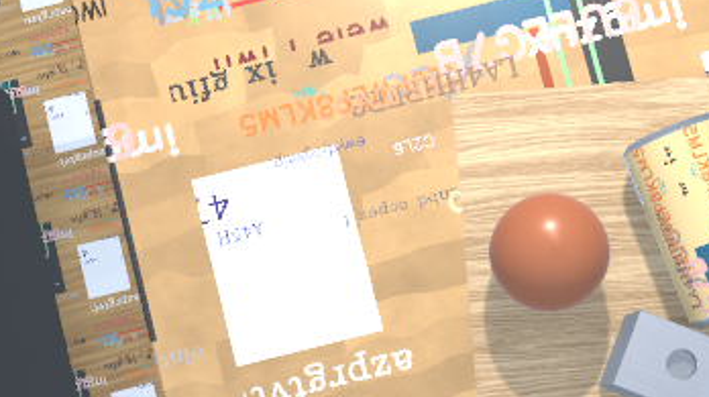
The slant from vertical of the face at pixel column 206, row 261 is 90°.
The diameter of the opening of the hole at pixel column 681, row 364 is 1.9 cm.
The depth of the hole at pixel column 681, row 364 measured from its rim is 0.7 cm.
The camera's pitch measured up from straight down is 9°.
